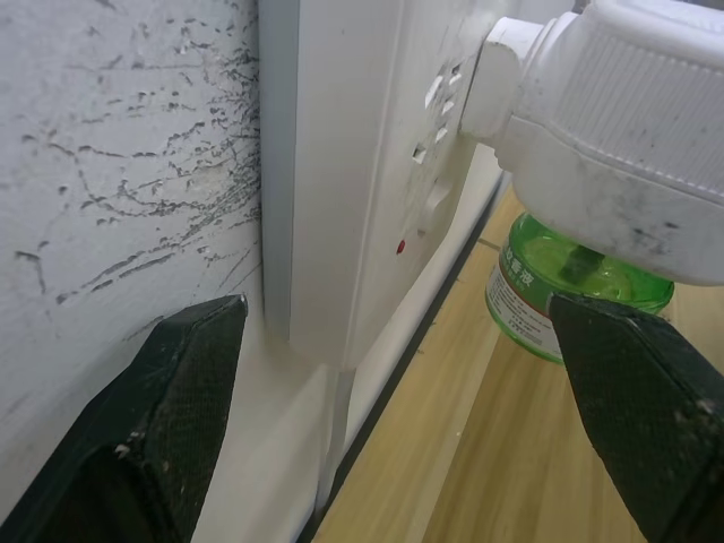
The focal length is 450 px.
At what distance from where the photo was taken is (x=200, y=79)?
7.5cm

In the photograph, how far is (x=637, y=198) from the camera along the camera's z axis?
0.085m

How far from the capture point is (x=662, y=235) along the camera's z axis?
3.38 inches

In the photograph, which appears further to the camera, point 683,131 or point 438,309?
point 438,309

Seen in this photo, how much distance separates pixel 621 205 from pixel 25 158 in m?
0.099

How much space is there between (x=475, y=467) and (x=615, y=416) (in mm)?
224

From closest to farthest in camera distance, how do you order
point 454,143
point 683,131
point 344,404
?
1. point 683,131
2. point 454,143
3. point 344,404

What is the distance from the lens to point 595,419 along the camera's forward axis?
0.266 ft

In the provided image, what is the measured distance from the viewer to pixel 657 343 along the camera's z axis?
0.069m

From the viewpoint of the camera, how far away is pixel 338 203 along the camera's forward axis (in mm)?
89

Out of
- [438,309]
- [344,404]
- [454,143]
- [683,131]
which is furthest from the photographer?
[438,309]

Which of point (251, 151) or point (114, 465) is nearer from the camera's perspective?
point (114, 465)

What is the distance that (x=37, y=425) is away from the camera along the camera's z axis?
0.072m

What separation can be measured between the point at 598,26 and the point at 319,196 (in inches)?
2.36

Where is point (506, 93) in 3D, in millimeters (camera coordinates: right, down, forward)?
(34, -40, 104)

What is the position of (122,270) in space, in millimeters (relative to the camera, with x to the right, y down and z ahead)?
(-40, 0, 77)

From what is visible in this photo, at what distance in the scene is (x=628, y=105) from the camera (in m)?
0.080

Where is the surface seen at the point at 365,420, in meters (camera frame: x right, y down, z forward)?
(0.005, 0.101, 0.300)

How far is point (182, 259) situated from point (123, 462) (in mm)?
41

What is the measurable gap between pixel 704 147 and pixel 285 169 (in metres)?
0.075

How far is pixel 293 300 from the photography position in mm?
110

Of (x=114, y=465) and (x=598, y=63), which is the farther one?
(x=598, y=63)

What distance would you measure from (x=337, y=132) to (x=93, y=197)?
4.1 centimetres
